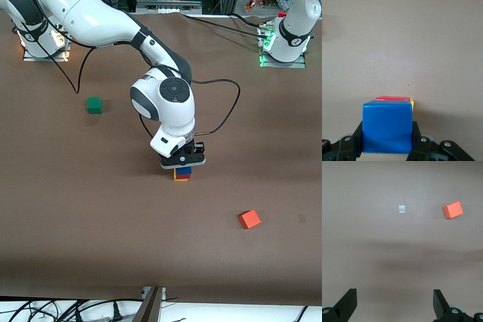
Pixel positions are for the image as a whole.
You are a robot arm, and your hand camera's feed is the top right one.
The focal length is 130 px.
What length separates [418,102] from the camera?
0.901 feet

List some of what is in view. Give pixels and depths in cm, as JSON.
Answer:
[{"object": "blue block", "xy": [387, 126], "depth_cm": 12.4}]

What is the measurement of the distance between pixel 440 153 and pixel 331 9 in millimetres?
360

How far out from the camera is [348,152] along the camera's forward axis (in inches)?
3.62

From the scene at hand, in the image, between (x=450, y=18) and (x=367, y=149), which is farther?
(x=450, y=18)

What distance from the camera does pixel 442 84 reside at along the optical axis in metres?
0.274

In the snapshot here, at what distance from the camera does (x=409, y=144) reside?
0.405 feet

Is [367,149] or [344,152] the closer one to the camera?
[344,152]

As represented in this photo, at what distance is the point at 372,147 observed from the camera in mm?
124

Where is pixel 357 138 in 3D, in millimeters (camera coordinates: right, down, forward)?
(-42, 54, 119)

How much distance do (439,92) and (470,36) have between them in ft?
0.444

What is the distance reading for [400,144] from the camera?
124 mm

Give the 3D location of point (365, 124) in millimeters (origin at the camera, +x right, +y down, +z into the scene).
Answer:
(-36, 44, 126)

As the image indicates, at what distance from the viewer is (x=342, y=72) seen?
28.9 centimetres

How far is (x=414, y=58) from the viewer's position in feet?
0.921

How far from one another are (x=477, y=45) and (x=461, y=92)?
4.10 inches

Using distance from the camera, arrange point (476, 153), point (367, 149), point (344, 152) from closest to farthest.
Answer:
point (344, 152) → point (367, 149) → point (476, 153)

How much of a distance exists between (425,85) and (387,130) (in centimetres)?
16.8
